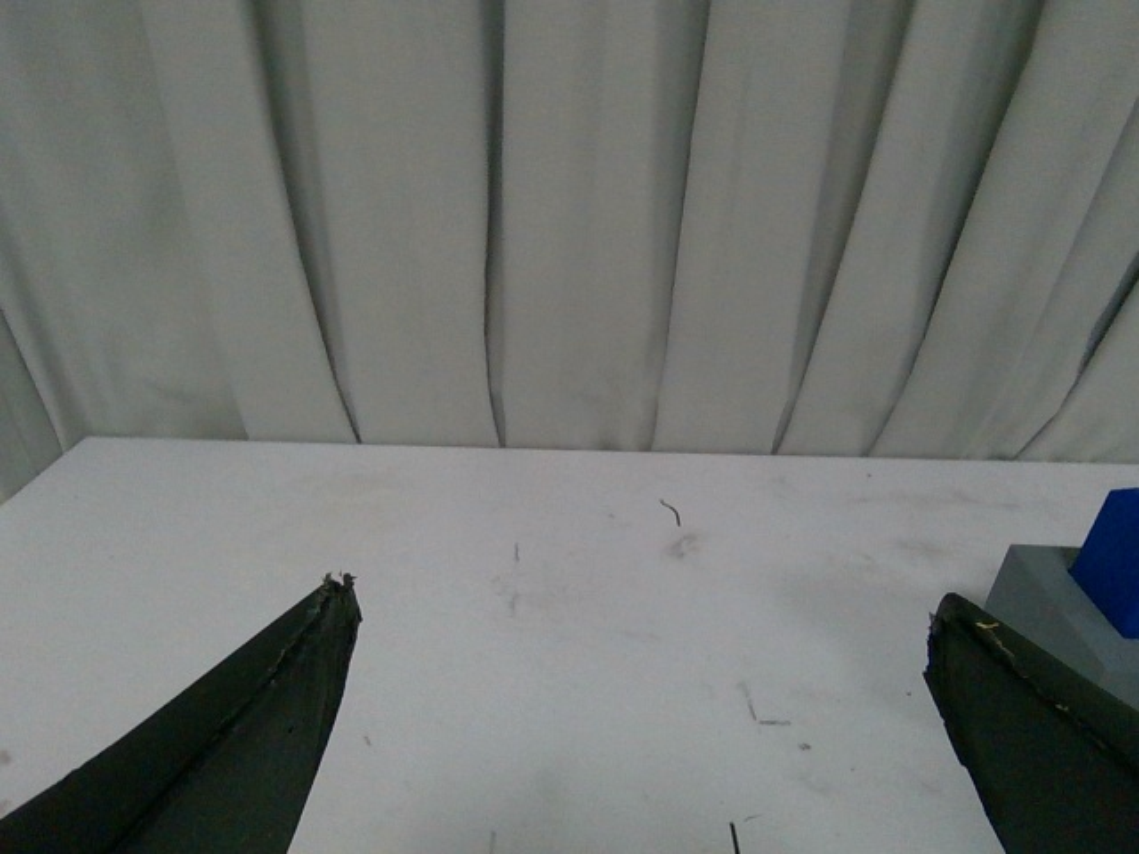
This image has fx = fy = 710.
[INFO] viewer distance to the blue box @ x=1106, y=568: 365mm
